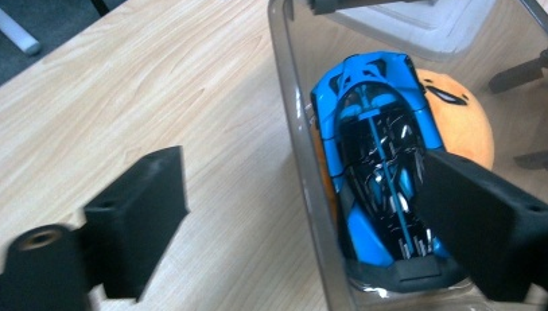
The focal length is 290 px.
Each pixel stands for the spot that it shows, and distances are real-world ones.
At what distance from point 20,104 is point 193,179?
0.230 meters

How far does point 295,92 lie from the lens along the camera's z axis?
6.16 inches

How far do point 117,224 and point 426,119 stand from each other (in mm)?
157

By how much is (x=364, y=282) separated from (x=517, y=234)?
96 millimetres

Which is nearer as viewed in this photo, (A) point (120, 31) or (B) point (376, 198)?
(B) point (376, 198)

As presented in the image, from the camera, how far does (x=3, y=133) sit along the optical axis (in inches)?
12.32

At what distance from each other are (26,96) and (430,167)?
41.9 centimetres

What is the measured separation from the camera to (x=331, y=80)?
196 mm

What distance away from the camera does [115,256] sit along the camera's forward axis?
6.6 cm

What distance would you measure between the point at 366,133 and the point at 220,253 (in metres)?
0.161

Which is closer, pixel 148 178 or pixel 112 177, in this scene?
pixel 148 178

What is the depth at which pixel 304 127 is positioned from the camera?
14.9cm

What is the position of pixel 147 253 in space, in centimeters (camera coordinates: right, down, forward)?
(-3.2, 2.5, 7.4)

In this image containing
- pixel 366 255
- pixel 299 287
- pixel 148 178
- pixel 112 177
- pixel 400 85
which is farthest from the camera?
pixel 112 177

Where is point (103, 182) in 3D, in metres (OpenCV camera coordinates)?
(-0.166, 0.026, 0.283)

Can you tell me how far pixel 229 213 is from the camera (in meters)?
0.263

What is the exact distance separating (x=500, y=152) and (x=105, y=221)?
0.328 m

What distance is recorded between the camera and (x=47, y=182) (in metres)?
0.286

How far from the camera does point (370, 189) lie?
0.509ft

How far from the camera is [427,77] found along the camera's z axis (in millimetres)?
203

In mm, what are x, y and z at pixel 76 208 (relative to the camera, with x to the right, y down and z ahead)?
(-186, 49, 273)

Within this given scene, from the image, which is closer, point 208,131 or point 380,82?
point 380,82

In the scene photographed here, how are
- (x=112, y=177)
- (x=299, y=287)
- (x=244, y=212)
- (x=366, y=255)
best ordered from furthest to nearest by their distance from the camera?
(x=112, y=177) → (x=244, y=212) → (x=299, y=287) → (x=366, y=255)
